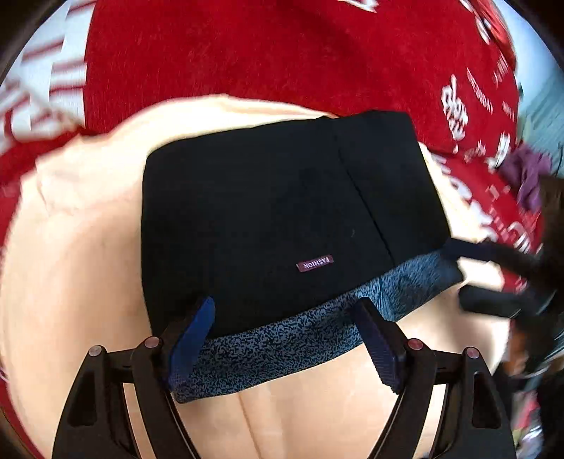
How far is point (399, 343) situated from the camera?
0.227 ft

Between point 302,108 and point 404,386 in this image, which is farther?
point 302,108

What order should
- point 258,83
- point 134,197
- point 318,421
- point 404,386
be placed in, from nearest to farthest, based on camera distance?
point 404,386 → point 318,421 → point 134,197 → point 258,83

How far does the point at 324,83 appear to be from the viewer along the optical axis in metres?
0.231

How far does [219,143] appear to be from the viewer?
181 millimetres

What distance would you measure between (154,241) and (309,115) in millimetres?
245

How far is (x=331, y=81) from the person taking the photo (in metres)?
0.229

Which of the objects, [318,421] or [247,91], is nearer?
[318,421]

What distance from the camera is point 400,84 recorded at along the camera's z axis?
9.37 inches

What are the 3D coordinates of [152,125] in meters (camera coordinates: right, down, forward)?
(-0.153, -0.134, 0.193)

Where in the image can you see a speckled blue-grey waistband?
(282, 343)

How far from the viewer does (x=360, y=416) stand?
4.85 inches

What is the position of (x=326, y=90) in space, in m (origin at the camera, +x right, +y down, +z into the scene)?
(0.059, -0.204, 0.240)

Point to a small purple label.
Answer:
(314, 263)

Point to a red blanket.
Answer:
(264,53)

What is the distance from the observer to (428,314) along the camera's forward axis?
18.1cm

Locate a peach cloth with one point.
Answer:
(70,264)

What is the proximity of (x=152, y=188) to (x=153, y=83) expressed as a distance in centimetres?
14.5

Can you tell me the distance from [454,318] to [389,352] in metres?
0.205

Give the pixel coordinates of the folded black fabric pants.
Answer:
(275, 212)

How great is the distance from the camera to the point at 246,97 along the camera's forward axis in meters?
0.230

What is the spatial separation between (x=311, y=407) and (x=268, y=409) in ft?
0.103
